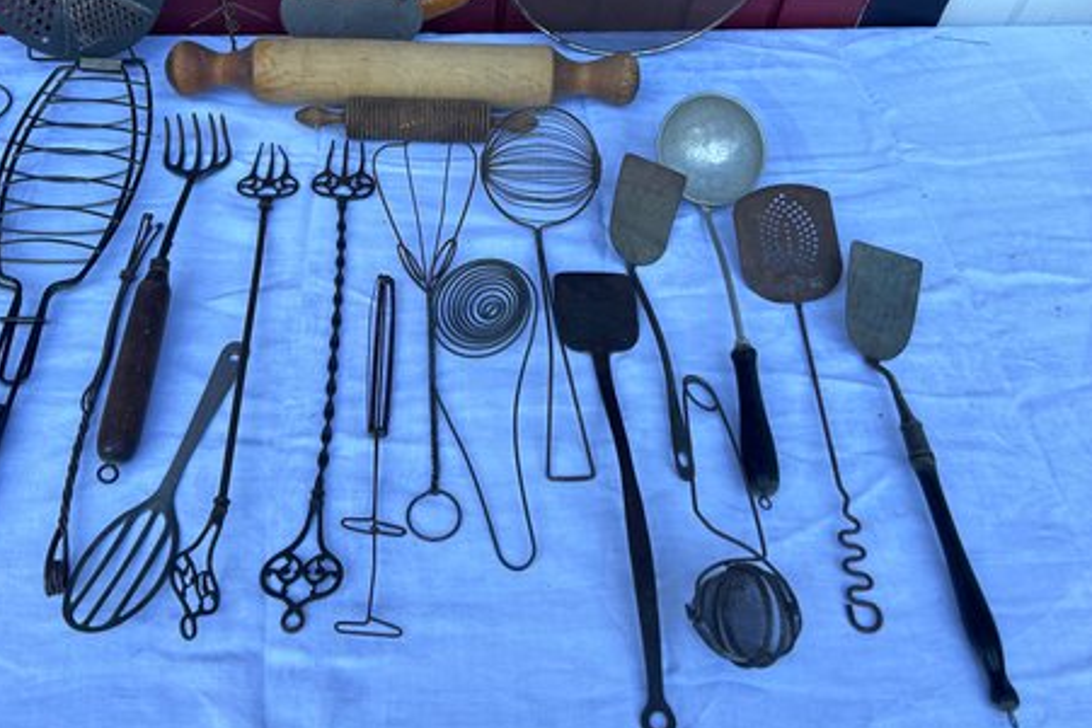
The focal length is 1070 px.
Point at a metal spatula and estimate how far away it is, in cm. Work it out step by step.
Position in the image: (880, 344)
Edges: (860, 243), (1015, 726)
Apparent size = sqrt((1015 - 860)^2 + (726 - 243)^2) = 507 px
True size ≈ 38.0 cm
Distance from the camera = focal length * true size / apparent size = 1070 * 38.0 / 507 = 80.2 cm
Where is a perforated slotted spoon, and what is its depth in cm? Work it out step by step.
Position in the image: (802, 276)
Edges: (778, 185), (870, 630)
Apparent size = sqrt((870 - 778)^2 + (630 - 185)^2) = 454 px
True size ≈ 35.9 cm
Distance from the camera = focal length * true size / apparent size = 1070 * 35.9 / 454 = 84.6 cm
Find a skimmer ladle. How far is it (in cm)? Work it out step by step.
Position in the image: (725, 182)
Edges: (700, 95), (763, 497)
Apparent size = sqrt((763 - 700)^2 + (497 - 95)^2) = 407 px
True size ≈ 33.7 cm
Distance from the camera = focal length * true size / apparent size = 1070 * 33.7 / 407 = 88.6 cm
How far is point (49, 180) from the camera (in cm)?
89.5
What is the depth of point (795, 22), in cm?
106.2
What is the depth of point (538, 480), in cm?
73.7
